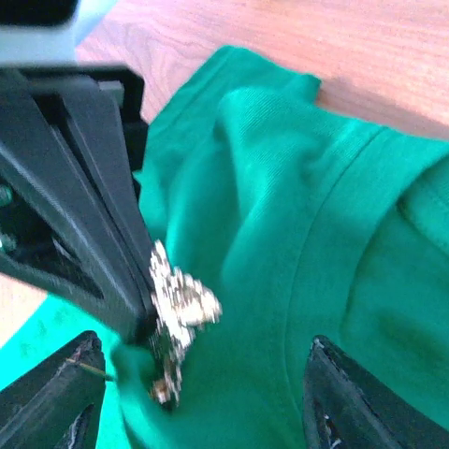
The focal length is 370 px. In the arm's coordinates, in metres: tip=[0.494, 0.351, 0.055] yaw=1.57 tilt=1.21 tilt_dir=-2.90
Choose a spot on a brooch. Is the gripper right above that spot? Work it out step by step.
Brooch: pixel (179, 303)
Going straight down, the gripper lands at: (205, 347)
Error right in the picture: about 0.005 m (as if seen from straight overhead; perspective puts the point's pixel left of the landing spot)
Error up in the picture: about 0.004 m
Picture right, in the arm's axes = (cos(yaw), sin(yaw)) = (cos(1.57), sin(1.57)) = (0.001, 1.000)
Picture up, in the arm's axes = (-sin(yaw), cos(yaw)) = (-1.000, 0.001)
Move = error right * picture right + error up * picture up = 0.005 * (0.001, 1.000) + 0.004 * (-1.000, 0.001) = (-0.004, 0.005) m
Goal = tip + move = (0.494, 0.351) + (-0.004, 0.005) = (0.490, 0.356) m
Distance to move = sqrt((-0.004)^2 + 0.005^2) = 0.006 m
Lined up (within 0.02 m)? 0.006 < 0.02, so yes
